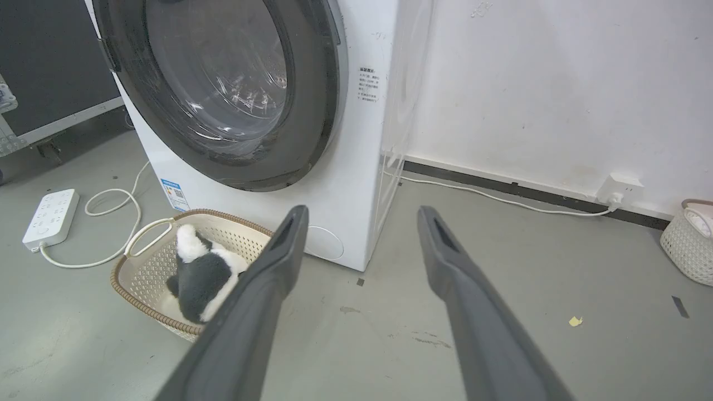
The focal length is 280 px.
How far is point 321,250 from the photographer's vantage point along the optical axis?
671 millimetres

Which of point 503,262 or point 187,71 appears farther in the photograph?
point 503,262

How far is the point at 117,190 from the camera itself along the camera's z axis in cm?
90.9

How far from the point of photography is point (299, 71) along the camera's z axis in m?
0.387

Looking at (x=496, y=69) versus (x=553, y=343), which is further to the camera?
(x=496, y=69)

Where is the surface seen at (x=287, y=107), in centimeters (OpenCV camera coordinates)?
(-10.7, -14.1, 42.7)

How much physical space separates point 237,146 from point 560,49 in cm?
84.3

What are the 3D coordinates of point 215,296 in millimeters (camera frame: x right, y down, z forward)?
(-264, 188, 512)

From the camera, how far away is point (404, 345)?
1.876 feet

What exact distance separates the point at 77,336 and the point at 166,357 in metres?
0.212

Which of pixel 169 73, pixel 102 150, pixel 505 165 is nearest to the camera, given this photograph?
pixel 169 73

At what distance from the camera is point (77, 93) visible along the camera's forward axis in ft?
3.261

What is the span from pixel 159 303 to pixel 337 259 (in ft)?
1.328

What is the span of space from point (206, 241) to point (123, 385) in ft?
0.975

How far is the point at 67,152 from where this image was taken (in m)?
1.098

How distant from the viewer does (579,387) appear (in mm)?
507

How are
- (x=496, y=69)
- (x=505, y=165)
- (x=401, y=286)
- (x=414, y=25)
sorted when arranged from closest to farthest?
1. (x=414, y=25)
2. (x=401, y=286)
3. (x=496, y=69)
4. (x=505, y=165)

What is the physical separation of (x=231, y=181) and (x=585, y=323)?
856mm

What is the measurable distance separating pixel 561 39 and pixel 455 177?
0.497 meters

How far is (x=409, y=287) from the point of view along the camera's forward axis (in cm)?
68.0

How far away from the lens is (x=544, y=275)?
72.0 centimetres

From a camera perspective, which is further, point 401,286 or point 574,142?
point 574,142

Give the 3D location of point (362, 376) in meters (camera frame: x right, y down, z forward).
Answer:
(0.015, 0.346, 0.520)
